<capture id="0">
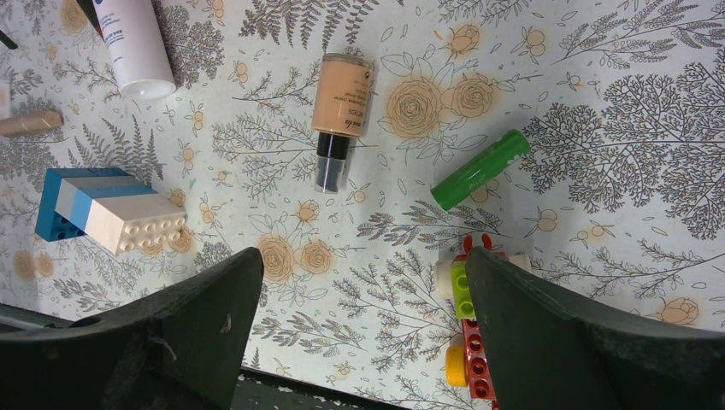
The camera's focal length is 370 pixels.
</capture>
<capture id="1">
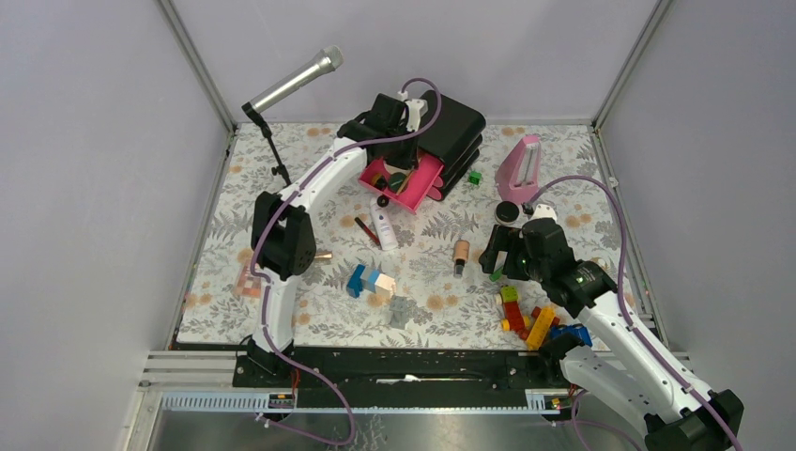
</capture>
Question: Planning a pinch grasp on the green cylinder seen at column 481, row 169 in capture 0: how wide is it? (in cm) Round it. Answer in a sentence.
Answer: I'd say 2 cm.

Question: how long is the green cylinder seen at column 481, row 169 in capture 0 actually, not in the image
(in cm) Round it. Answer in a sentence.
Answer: It comes to about 7 cm.

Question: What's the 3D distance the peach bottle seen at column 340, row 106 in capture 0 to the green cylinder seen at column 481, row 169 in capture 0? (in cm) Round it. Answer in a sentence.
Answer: It comes to 10 cm.

